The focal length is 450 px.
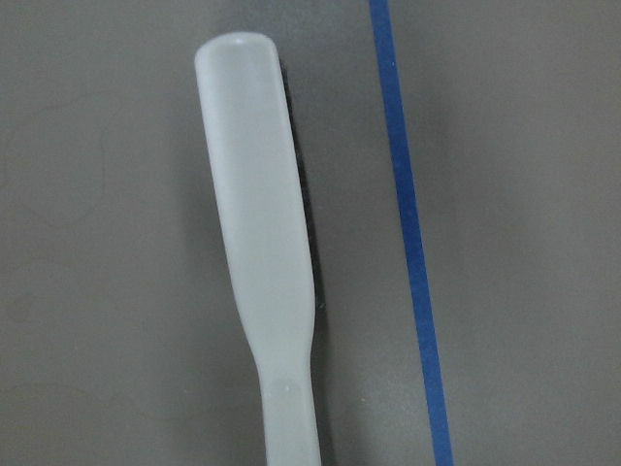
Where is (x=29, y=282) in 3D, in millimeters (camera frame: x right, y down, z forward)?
(-169, 31, 269)

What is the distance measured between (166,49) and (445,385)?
0.816 ft

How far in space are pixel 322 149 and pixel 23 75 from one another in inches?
7.07

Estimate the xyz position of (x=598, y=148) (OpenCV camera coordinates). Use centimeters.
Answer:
(15.5, -4.5, 24.2)

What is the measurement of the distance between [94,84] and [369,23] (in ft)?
0.524

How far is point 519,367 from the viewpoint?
0.253 metres

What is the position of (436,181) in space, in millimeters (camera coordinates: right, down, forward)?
(69, -28, 249)

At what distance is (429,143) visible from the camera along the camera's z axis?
0.813ft

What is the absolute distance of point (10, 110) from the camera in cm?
26.2

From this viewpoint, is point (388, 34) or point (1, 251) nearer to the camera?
point (388, 34)

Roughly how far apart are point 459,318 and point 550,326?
0.166ft

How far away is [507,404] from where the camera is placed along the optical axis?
0.255 meters

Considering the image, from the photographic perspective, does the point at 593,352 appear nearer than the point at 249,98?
No

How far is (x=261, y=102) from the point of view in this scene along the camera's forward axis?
20.6 cm

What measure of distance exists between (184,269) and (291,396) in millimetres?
96

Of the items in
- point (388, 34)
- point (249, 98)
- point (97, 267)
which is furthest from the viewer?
point (97, 267)

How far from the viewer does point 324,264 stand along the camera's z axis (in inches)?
10.09

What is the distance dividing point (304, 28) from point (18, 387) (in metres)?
0.273

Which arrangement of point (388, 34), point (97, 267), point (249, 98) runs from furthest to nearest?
point (97, 267)
point (388, 34)
point (249, 98)

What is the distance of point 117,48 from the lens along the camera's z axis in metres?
0.256

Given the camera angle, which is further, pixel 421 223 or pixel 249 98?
pixel 421 223

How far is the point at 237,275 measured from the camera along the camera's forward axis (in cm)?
20.9

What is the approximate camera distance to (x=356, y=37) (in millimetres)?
247
